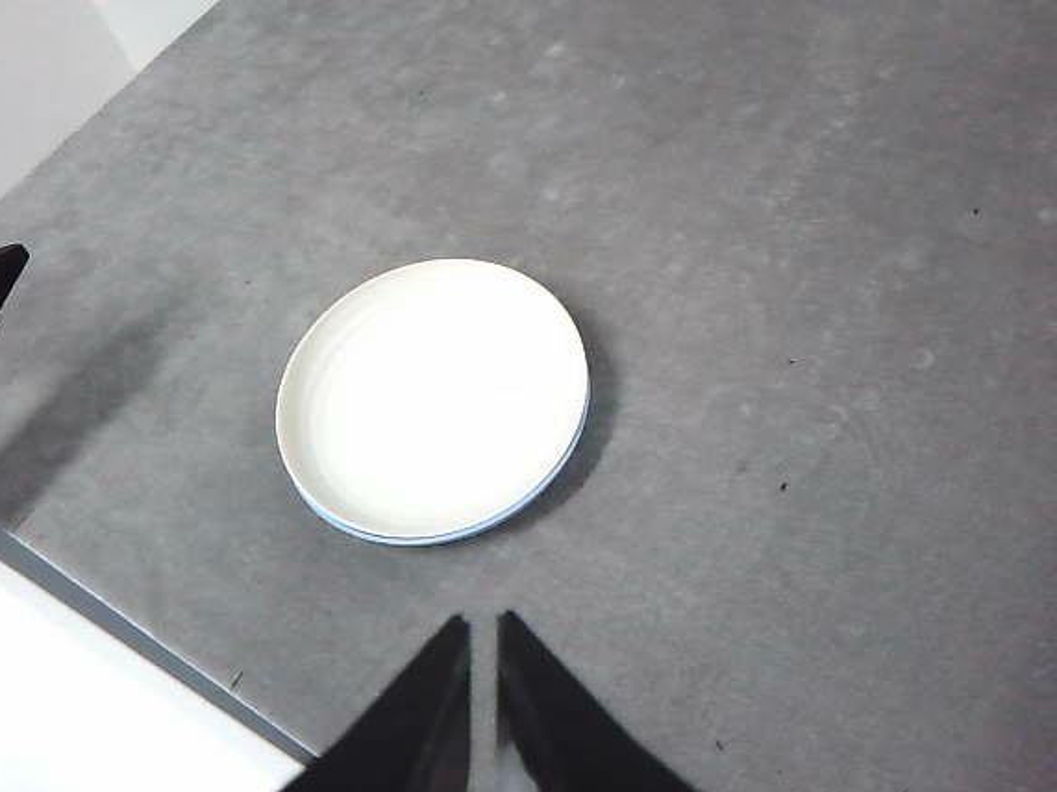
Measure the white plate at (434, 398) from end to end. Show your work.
Actual size: about 20.0 cm
Endpoints: (290, 473), (576, 330)
Apparent size = sqrt((576 - 290)^2 + (473 - 330)^2) = 320 px
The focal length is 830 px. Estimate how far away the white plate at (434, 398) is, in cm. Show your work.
Distance from the camera = focal length * actual size / apparent size = 830 * 20.0 / 320 = 51.9 cm
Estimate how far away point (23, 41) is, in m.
1.306
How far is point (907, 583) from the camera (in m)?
0.428
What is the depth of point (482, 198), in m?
0.655
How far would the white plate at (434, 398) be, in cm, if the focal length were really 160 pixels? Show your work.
Distance from the camera = focal length * actual size / apparent size = 160 * 20.0 / 320 = 10.0 cm
